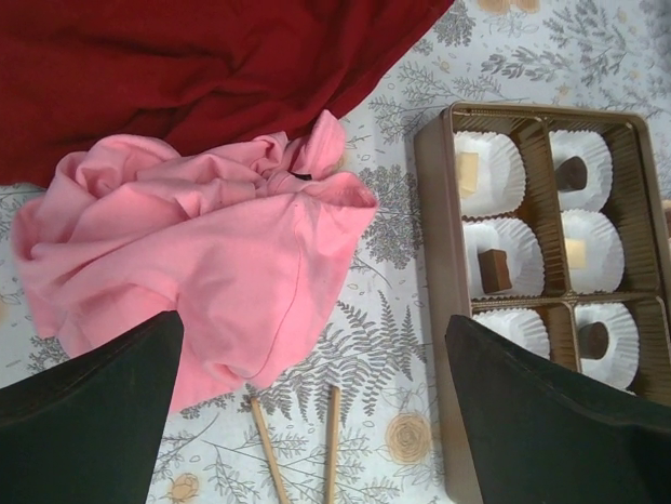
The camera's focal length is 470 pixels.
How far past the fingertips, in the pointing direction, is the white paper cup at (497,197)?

225 millimeters or so.

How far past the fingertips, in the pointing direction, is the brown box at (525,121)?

267 millimeters or so.

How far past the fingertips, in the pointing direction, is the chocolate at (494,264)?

168 millimeters or so.

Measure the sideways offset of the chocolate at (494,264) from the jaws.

About 145 millimeters right, I think.

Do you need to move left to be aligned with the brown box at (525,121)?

nope

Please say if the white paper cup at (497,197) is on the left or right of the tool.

I'd say right.

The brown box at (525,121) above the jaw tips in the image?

Yep.

